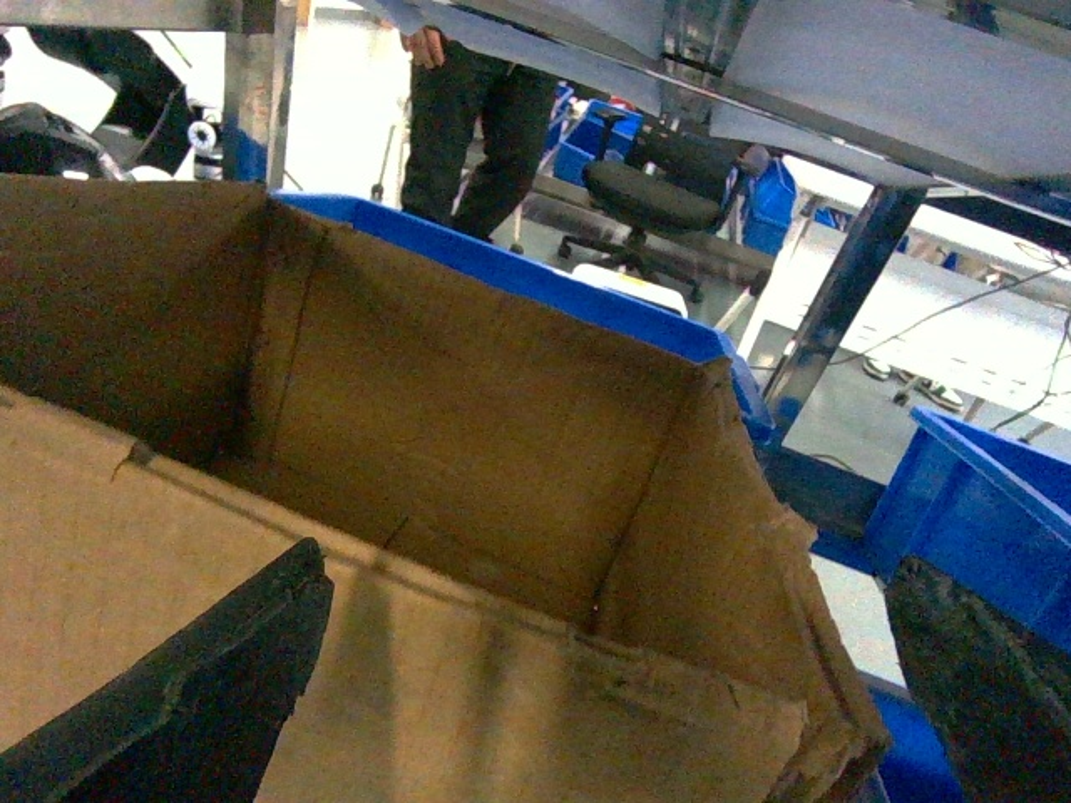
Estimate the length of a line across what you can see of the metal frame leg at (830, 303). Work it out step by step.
Physical size ~ 4.5 cm
Opposite edges: (817, 295), (853, 316)
Size in pixels = sqrt((853 - 817)**2 + (316 - 295)**2) = 42 px
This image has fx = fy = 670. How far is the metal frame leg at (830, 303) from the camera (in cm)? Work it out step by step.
Distance = focal length * physical size / size in pixels = 670 * 4.5 / 42 = 71.8 cm
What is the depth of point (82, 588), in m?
0.15
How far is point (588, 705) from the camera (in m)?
0.13
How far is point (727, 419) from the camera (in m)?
0.32
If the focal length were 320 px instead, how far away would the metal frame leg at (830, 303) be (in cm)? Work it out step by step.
Distance = focal length * physical size / size in pixels = 320 * 4.5 / 42 = 34.3 cm
